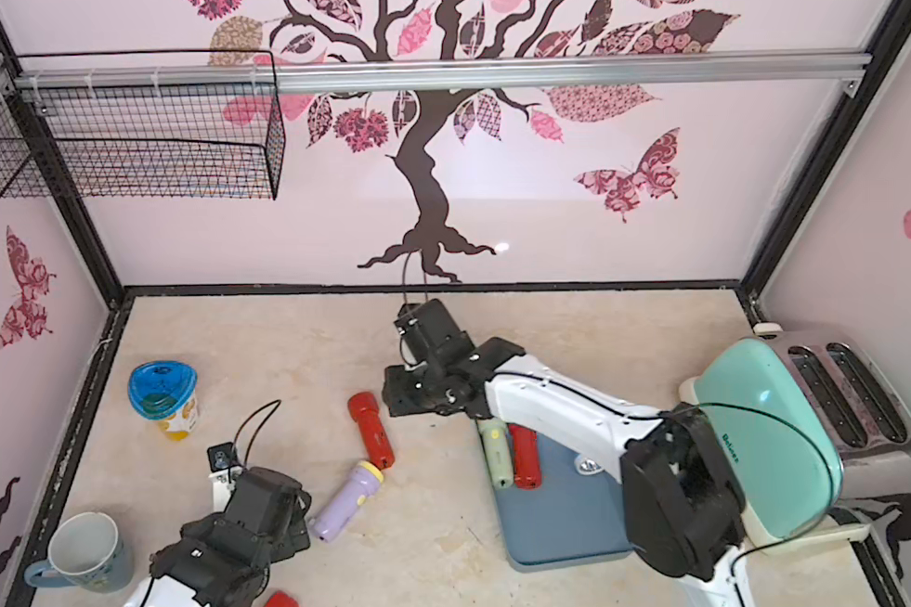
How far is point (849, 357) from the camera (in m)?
0.91
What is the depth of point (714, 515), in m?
0.58
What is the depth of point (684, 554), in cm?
55.8
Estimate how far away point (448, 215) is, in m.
1.18
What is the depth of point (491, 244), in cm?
122.4
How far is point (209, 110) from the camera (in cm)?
94.6
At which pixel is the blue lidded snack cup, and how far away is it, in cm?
(162, 391), 96.1 cm
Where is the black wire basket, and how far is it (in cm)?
(34, 143), 97.6 cm
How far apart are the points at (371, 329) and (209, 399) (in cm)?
29.7
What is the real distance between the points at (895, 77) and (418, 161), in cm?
68.0
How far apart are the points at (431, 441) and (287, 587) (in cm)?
29.8
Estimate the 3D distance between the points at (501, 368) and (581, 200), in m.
0.57
